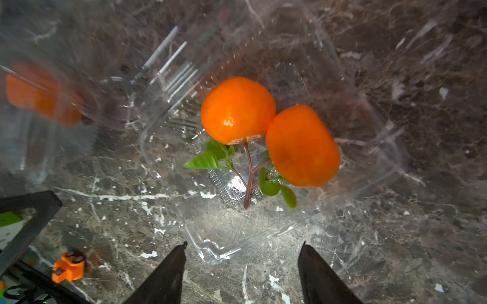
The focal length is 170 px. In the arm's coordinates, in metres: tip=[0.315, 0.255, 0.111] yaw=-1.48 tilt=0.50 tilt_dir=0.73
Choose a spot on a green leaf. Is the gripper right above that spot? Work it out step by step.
Green leaf: at (290, 196)
Where the gripper would land: (269, 199)
Error right in the picture ≈ 0.022 m
Error up in the picture ≈ 0.015 m
Picture right, in the arm's axes = (cos(yaw), sin(yaw)) = (cos(-1.48), sin(-1.48)) = (0.091, -0.996)
Picture up, in the arm's axes = (-sin(yaw), cos(yaw)) = (0.996, 0.091)
Move = error right * picture right + error up * picture up = 0.022 * (0.091, -0.996) + 0.015 * (0.996, 0.091) = (0.017, -0.021) m
New position = tip + move = (0.315, 0.255) + (0.017, -0.021) = (0.332, 0.234) m
Length of the move = sqrt(0.017^2 + (-0.021)^2) = 0.027 m
Lined up (within 0.02 m)? 0.027 >= 0.02, so no
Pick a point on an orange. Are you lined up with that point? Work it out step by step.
Orange: at (301, 146)
Where the gripper would land: (269, 199)
Error right in the picture ≈ 0.030 m
Error up in the picture ≈ 0.055 m
Picture right, in the arm's axes = (cos(yaw), sin(yaw)) = (cos(-1.48), sin(-1.48)) = (0.091, -0.996)
Picture up, in the arm's axes = (-sin(yaw), cos(yaw)) = (0.996, 0.091)
Move = error right * picture right + error up * picture up = 0.030 * (0.091, -0.996) + 0.055 * (0.996, 0.091) = (0.058, -0.025) m
New position = tip + move = (0.315, 0.255) + (0.058, -0.025) = (0.373, 0.230) m
Length of the move = sqrt(0.058^2 + (-0.025)^2) = 0.063 m
Lined up (within 0.02 m)? 0.063 >= 0.02, so no
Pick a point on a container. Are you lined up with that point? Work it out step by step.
Container: at (264, 41)
Where the gripper would land: (269, 199)
Error right in the picture ≈ -0.006 m
Error up in the picture ≈ 0.152 m
Picture right, in the arm's axes = (cos(yaw), sin(yaw)) = (cos(-1.48), sin(-1.48)) = (0.091, -0.996)
Picture up, in the arm's axes = (-sin(yaw), cos(yaw)) = (0.996, 0.091)
Move = error right * picture right + error up * picture up = -0.006 * (0.091, -0.996) + 0.152 * (0.996, 0.091) = (0.151, 0.020) m
New position = tip + move = (0.315, 0.255) + (0.151, 0.020) = (0.466, 0.275) m
Length of the move = sqrt(0.151^2 + 0.020^2) = 0.152 m
Lined up (within 0.02 m)? 0.152 >= 0.02, so no
